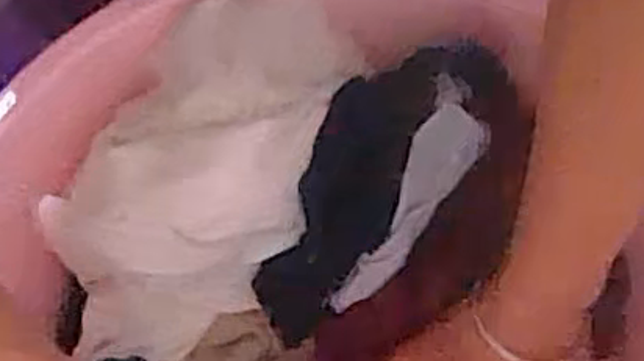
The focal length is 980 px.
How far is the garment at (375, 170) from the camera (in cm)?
49.9
